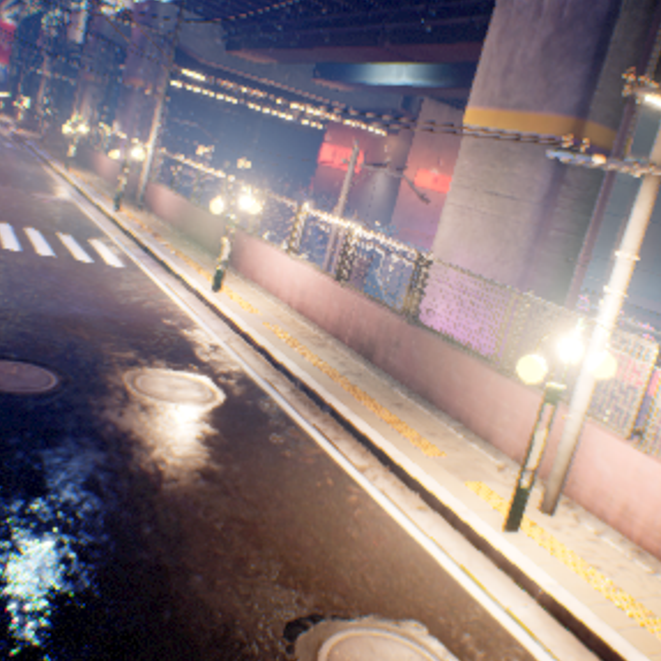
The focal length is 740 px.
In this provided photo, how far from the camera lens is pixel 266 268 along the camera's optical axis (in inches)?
706

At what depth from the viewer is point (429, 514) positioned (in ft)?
27.5

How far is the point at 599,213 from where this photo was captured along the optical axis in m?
12.4

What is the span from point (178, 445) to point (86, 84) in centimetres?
4892

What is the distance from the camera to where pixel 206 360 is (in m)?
12.0

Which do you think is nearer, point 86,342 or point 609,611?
point 609,611

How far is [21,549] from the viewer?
19.7ft

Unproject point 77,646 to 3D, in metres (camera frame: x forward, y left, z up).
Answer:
(5.12, 1.67, -2.07)

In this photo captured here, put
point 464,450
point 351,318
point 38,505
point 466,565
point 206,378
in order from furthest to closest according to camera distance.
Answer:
1. point 351,318
2. point 206,378
3. point 464,450
4. point 466,565
5. point 38,505

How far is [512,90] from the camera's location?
1330cm

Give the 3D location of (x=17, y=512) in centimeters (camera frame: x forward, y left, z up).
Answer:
(648, 264, -151)

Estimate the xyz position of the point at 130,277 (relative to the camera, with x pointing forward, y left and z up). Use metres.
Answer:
(16.56, 4.42, 1.24)

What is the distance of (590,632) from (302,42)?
96.2 ft

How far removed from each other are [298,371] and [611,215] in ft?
199

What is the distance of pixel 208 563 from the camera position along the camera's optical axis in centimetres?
644

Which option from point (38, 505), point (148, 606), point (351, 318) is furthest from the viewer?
point (351, 318)

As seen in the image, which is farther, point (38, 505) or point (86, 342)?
point (86, 342)

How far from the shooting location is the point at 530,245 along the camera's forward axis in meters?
12.6

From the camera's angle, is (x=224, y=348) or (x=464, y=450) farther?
(x=224, y=348)

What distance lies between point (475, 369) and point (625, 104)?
5.36m

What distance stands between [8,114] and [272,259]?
7136cm

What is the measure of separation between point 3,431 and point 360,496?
12.6 ft

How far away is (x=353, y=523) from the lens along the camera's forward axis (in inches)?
306
